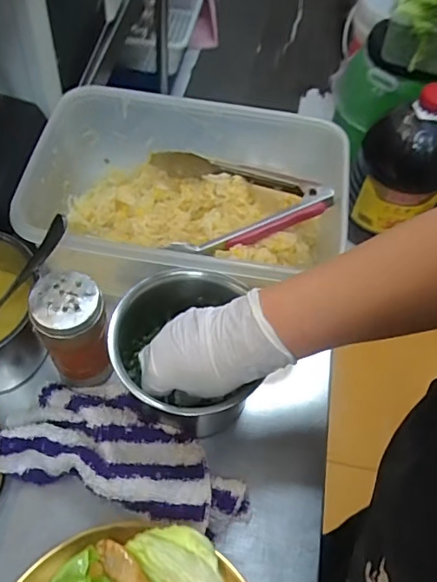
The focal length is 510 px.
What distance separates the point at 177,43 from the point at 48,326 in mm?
2236

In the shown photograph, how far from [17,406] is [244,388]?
9.59 inches

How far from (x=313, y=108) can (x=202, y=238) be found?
7.351 ft

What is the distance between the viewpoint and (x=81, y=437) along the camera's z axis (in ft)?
1.434

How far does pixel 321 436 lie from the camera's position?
18.71 inches

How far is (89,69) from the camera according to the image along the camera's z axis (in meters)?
1.187

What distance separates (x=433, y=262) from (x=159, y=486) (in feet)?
0.889

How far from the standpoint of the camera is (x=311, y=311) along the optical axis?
1.177 feet

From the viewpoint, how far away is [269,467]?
464 millimetres

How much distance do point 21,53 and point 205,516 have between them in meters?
0.593

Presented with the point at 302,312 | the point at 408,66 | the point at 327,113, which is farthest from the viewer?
the point at 327,113

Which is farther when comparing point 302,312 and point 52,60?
point 52,60

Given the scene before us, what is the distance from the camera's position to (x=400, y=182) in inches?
59.22

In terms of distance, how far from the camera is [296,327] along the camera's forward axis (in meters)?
0.362

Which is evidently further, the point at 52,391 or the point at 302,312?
the point at 52,391

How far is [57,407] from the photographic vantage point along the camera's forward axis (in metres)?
0.445

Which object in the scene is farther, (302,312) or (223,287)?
(223,287)

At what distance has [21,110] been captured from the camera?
0.551 metres

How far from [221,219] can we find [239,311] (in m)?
0.185

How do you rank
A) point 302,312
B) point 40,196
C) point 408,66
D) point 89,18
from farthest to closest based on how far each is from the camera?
point 408,66 > point 89,18 > point 40,196 > point 302,312

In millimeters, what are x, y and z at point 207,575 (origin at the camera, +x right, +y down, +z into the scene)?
(-6, 164, 279)

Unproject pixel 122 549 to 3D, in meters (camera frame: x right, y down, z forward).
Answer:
(-0.056, 0.152, 0.285)

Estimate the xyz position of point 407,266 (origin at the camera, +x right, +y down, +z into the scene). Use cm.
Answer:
(12.5, -1.6, 34.5)
